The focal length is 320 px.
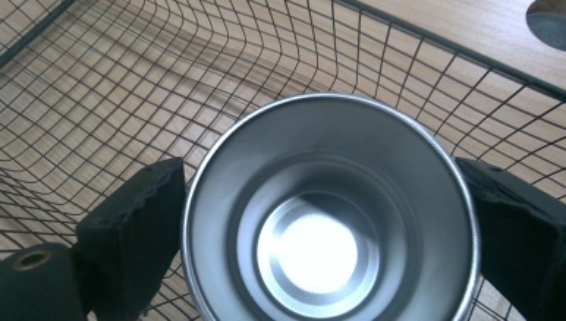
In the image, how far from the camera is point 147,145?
19.8 cm

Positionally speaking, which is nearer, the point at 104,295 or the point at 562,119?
the point at 104,295

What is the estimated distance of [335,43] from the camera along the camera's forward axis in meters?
0.198

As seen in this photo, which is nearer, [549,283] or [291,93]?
[549,283]

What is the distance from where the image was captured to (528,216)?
0.213 feet

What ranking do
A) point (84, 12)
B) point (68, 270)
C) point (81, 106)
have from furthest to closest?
1. point (84, 12)
2. point (81, 106)
3. point (68, 270)

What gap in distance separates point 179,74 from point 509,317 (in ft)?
0.751

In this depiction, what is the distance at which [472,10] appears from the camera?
0.699ft

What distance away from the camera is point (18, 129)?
0.213 m

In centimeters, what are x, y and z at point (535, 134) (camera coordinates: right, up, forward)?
(14.5, 1.5, 17.9)

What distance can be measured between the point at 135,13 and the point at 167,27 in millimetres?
32

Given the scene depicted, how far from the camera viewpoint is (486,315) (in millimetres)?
146

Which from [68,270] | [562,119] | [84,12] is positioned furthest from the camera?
[84,12]

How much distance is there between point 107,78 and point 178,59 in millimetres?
51

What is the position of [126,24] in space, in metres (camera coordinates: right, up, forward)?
(-0.117, 0.103, 0.239)

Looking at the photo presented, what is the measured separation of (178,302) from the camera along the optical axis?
0.163 meters

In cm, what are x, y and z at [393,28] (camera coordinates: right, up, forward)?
(7.5, 9.0, 21.3)

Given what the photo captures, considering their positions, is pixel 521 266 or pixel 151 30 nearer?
pixel 521 266

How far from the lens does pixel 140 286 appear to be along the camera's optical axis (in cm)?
6.9

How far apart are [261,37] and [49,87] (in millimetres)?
153

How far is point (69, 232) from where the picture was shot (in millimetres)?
183

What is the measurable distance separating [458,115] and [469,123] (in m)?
0.011

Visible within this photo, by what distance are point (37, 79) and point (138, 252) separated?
0.228 meters
